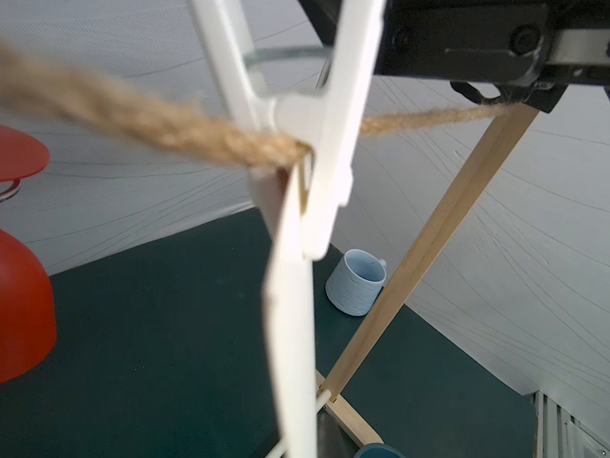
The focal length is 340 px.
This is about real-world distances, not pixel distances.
Q: Measure the straight-line distance from pixel 546,193 to pixel 579,147.
A: 8.4 centimetres
Q: At what distance from the camera does pixel 579,147 appear?
A: 57.0 centimetres
Q: distance between pixel 517,219 and pixel 503,276?
A: 11.5 centimetres
Q: depth from camera for pixel 201,417
A: 42.4 centimetres
Q: Compute the depth of pixel 517,219 in camera coordinates.
A: 64.9 centimetres
